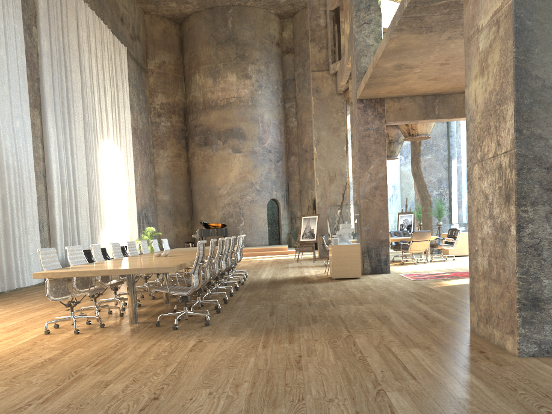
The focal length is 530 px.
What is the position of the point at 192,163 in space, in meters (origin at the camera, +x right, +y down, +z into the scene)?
(-4.19, -2.14, 26.84)

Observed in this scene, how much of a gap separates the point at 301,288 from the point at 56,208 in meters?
7.98

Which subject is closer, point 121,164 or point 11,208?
point 11,208

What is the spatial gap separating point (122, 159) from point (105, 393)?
1752 cm

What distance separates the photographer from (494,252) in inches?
182

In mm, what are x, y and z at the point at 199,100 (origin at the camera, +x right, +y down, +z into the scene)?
(-3692, -5084, 26210)

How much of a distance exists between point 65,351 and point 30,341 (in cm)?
90

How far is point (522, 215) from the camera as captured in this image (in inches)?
165

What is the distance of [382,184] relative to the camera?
11.9 meters

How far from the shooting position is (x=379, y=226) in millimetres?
11864

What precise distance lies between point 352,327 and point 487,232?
1.76 metres

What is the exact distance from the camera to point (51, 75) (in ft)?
48.0

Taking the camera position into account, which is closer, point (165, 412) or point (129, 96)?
point (165, 412)

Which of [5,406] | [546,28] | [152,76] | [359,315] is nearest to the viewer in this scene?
[5,406]

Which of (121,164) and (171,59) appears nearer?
(121,164)

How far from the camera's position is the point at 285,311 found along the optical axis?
7004 millimetres

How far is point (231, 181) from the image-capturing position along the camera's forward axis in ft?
83.6

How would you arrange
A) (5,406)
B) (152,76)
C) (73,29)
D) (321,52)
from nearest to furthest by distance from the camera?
(5,406) → (73,29) → (321,52) → (152,76)

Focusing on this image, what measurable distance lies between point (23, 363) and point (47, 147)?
10.6 meters

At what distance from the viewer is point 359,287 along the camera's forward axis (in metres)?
9.45

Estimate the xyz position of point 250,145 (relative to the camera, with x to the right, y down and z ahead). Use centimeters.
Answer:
(-124, -288, 2564)

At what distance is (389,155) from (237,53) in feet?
30.6

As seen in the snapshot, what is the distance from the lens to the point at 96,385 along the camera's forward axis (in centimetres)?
384
